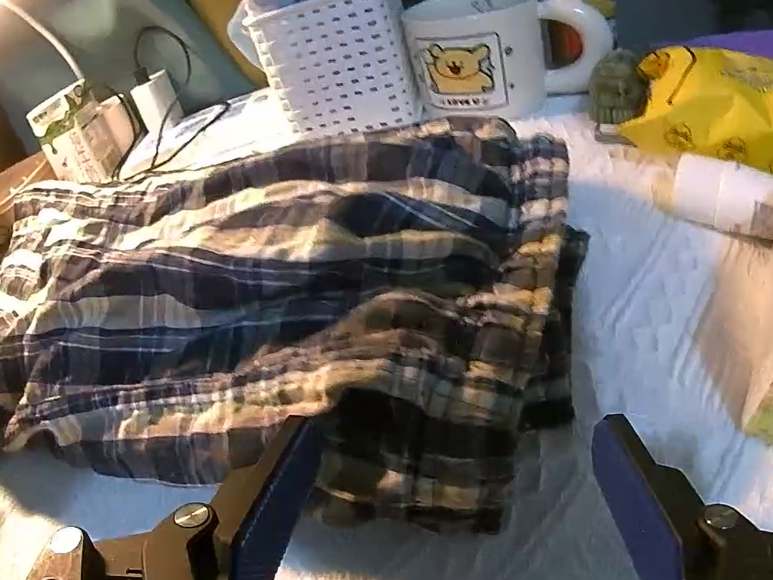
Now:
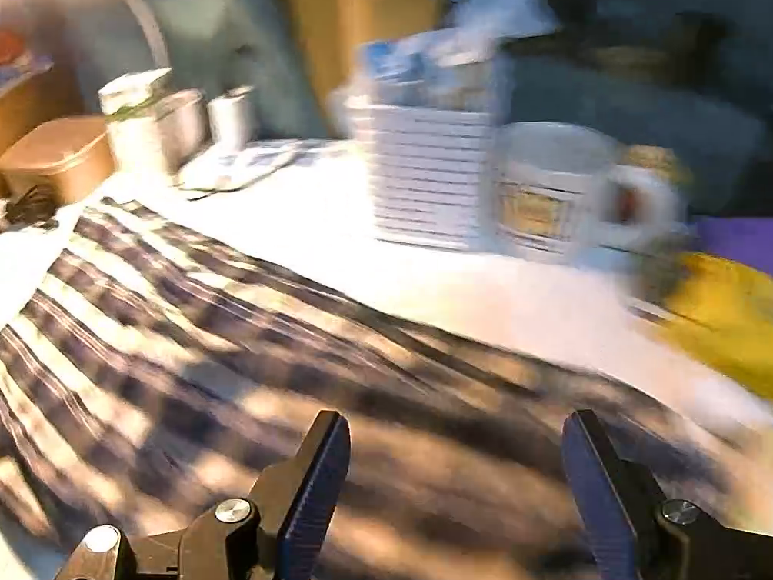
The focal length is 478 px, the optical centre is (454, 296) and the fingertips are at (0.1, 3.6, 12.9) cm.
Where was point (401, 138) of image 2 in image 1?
[297, 37]
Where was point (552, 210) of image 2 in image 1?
[478, 61]
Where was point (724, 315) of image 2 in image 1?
[701, 93]
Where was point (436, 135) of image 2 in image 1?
[332, 21]
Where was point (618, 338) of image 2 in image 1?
[586, 168]
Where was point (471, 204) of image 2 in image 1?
[391, 82]
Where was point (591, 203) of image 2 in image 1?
[517, 45]
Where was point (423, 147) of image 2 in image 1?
[322, 38]
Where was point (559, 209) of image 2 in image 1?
[485, 58]
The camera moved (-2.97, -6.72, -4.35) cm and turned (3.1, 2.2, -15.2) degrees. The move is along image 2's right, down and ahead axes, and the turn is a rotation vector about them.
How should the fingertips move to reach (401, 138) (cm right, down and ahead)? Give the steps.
Match in image 1: (297, 37)
Lens distortion: too large to triangulate
Estimated depth ≈ 31.6 cm
Right of the camera ≈ -3.6 cm
Down from the camera ≈ -10.9 cm
From the fingertips = (right, down, depth) - fingertips = (-3.6, -10.9, 31.6) - (0.1, 3.6, 12.9) = (-3.7, -14.5, 18.7) cm
Between the fingers? no
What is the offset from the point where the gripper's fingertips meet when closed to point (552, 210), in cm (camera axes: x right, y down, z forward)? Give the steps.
Match in image 1: (478, 61)
Lens distortion: too large to triangulate
Estimated depth ≈ 33.5 cm
Right of the camera ≈ 7.1 cm
Down from the camera ≈ -6.2 cm
From the fingertips = (right, down, depth) - fingertips = (7.1, -6.2, 33.5) - (0.1, 3.6, 12.9) = (7.0, -9.8, 20.6) cm
Between the fingers? no
